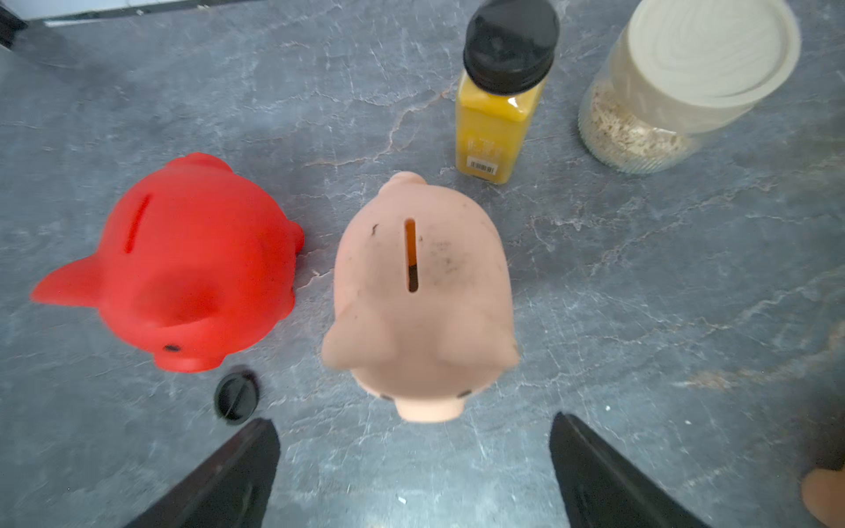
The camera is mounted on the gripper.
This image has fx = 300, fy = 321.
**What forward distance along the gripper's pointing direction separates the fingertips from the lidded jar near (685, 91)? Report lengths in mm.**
111

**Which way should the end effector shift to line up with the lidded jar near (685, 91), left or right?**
right

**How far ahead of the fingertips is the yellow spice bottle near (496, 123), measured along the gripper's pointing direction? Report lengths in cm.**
11.8

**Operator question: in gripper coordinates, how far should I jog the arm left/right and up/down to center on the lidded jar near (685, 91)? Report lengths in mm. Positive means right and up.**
+138, +94

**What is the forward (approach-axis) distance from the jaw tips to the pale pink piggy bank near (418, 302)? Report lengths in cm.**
4.2

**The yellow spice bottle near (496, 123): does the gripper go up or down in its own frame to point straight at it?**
up

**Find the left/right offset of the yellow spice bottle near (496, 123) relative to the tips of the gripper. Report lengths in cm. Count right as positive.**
+4.5

